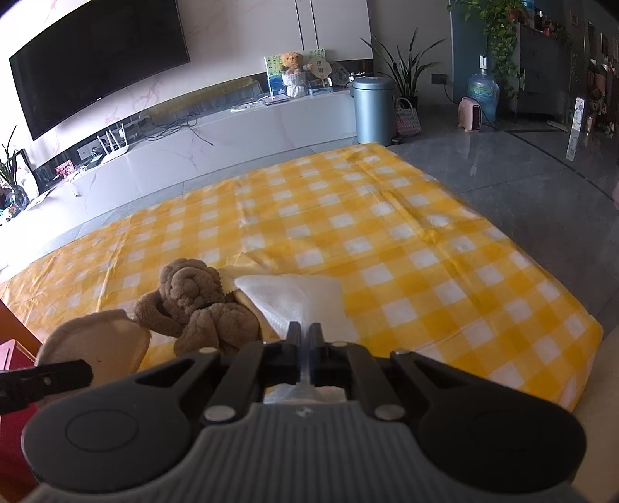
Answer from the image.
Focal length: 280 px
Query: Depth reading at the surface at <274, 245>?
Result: 0.37 m
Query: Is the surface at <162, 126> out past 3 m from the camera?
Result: No
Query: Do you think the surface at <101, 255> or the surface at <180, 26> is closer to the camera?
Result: The surface at <101, 255>
